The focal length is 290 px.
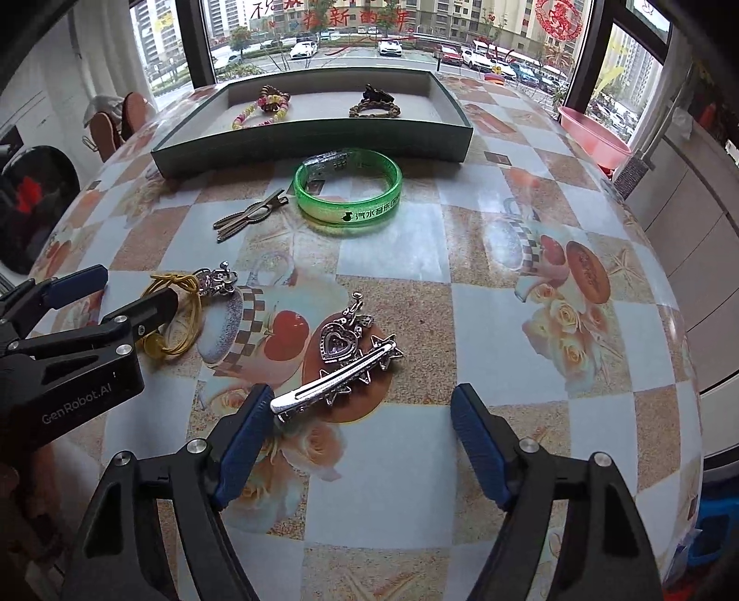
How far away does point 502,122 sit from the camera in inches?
10.22

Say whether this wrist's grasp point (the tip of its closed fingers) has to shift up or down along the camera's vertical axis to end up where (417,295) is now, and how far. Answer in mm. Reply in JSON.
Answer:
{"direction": "up", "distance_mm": 47}

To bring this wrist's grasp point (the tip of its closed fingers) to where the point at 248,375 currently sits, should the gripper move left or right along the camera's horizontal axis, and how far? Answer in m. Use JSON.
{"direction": "left", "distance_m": 0.055}

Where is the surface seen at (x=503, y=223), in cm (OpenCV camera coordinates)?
(9.8, -6.4, 17.2)

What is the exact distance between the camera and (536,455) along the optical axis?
0.065m

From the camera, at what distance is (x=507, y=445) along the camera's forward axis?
0.072m

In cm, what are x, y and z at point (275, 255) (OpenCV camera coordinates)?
(-5.0, -3.5, 15.8)

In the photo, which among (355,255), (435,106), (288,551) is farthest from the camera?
(435,106)

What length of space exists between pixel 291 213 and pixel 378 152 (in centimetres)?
9.3

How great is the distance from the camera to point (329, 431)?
114mm

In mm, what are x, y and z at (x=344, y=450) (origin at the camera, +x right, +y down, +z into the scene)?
(-7, 57, 110)

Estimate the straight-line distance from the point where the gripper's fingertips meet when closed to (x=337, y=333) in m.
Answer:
0.031

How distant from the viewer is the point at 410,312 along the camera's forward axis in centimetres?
14.1

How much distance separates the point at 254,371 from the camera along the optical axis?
0.413ft

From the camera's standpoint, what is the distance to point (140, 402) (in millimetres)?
114

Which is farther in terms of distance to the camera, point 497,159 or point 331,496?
point 497,159

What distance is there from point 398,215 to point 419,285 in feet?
0.179

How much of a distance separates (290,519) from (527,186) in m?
0.277

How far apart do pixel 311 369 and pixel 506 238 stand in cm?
14.5

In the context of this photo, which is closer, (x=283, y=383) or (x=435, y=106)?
(x=283, y=383)

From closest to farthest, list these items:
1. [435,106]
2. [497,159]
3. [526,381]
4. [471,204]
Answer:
[526,381] < [471,204] < [497,159] < [435,106]

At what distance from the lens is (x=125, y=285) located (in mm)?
150

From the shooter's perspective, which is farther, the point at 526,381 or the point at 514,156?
the point at 514,156

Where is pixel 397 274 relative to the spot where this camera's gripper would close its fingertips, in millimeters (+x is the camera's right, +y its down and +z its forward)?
(18, -59, 23)

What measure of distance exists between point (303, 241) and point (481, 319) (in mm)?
110

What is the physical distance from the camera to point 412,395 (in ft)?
0.398

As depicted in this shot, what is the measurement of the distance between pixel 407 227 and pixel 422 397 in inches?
4.06
